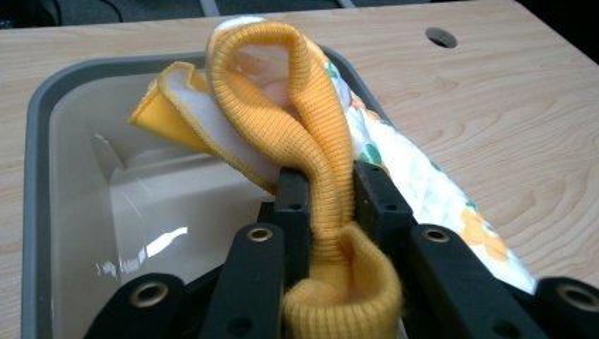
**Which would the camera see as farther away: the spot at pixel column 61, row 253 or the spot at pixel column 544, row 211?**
The spot at pixel column 544, row 211 is further away.

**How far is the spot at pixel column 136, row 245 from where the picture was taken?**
I'd estimate 21.3 centimeters.

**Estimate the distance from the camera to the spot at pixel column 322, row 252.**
Somewhere near 9.2 centimeters.

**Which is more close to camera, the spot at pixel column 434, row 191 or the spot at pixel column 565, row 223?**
The spot at pixel column 434, row 191 is nearer.

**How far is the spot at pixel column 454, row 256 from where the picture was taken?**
The spot at pixel column 454, row 256 sits about 6.4 centimeters away.

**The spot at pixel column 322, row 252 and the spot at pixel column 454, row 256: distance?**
They're about 3.9 centimeters apart.

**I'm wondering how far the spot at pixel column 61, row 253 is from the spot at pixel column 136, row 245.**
Roughly 7.8 centimeters in a straight line.

